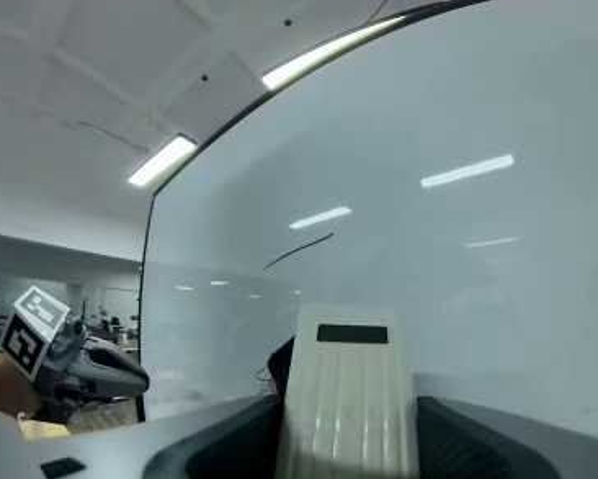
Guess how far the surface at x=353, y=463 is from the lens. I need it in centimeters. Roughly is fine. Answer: 6 centimeters
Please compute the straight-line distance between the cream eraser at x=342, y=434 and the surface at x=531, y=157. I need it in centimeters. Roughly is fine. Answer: 23 centimeters
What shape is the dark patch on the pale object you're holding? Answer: A rectangle
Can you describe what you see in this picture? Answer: A gripper holds a pale ribbed object in front of a large whiteboard with a dark line on it, while another robotic gripper with black-and-white markers is visible at the left.
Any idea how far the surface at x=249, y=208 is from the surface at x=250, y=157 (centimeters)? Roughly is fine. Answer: 9 centimeters
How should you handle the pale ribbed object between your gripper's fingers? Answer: Keep a firm, steady grip on its sides so it doesn't slip or twist.
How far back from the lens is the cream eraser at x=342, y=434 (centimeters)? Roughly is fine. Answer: 7 centimeters
